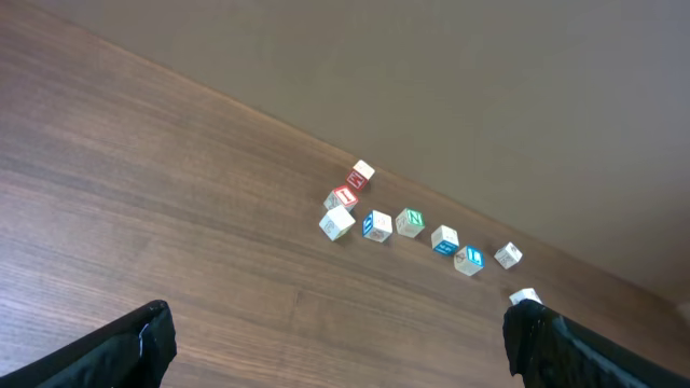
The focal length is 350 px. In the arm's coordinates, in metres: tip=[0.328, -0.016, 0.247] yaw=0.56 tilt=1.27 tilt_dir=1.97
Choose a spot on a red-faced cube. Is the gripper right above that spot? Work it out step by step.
Red-faced cube: at (341, 197)
Where the gripper would land: below the image
Gap right in the image ≈ 0.109 m
Gap up in the image ≈ 0.292 m
Image right, in the arm's axes = (cos(yaw), sin(yaw)) = (cos(0.56), sin(0.56)) = (0.847, 0.531)
Image up, in the arm's axes = (-sin(yaw), cos(yaw)) = (-0.531, 0.847)
Move = gap right · image right + gap up · image up = 0.109 · (0.847, 0.531) + 0.292 · (-0.531, 0.847) = (-0.063, 0.305) m
Target = tip + move = (0.328, -0.016) + (-0.063, 0.305) = (0.265, 0.289) m
Length of the move = √((-0.063)² + 0.305²) = 0.311 m
Lined up (within 0.02 m)? 0.311 ≥ 0.02, so no
